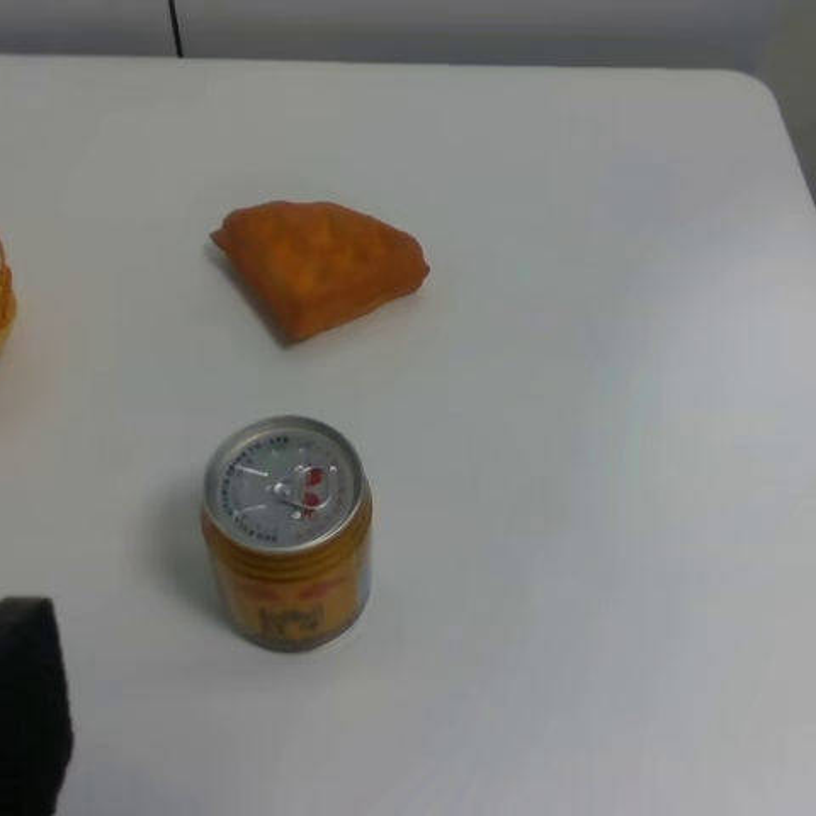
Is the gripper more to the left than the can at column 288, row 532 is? No.
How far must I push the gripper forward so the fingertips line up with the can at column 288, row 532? ~230 mm.
